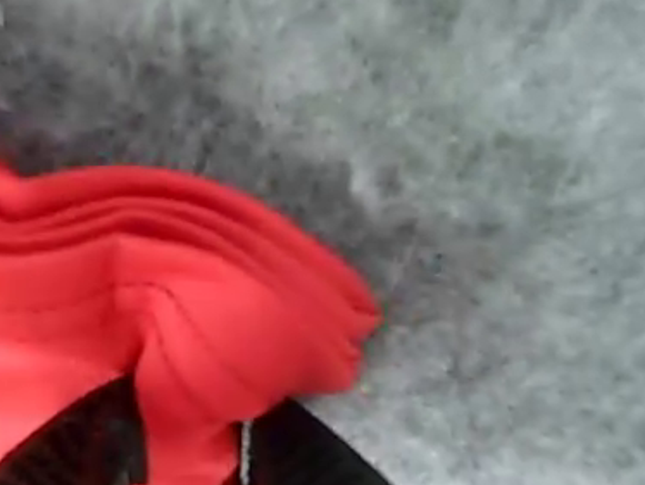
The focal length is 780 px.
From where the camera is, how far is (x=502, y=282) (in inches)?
4.29

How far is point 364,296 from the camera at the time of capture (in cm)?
11.1

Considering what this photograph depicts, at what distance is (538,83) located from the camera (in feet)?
0.332

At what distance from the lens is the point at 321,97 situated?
105 mm

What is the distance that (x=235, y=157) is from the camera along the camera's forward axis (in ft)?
0.358

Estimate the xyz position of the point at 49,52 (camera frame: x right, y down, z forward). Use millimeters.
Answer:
(-38, -27, 108)

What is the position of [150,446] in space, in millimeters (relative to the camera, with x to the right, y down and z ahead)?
(-26, 31, 116)

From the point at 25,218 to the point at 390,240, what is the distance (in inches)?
2.06

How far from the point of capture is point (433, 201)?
0.352 ft

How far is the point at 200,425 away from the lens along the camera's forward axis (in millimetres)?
116

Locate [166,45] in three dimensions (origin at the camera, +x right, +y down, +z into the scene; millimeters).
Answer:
(-21, -26, 106)

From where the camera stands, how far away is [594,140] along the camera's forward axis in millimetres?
102

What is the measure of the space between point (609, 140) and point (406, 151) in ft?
0.080

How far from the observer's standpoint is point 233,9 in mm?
103

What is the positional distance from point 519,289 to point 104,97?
0.063 meters

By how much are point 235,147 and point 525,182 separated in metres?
0.038

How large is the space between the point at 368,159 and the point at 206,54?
0.085 feet

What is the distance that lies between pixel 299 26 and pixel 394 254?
33mm
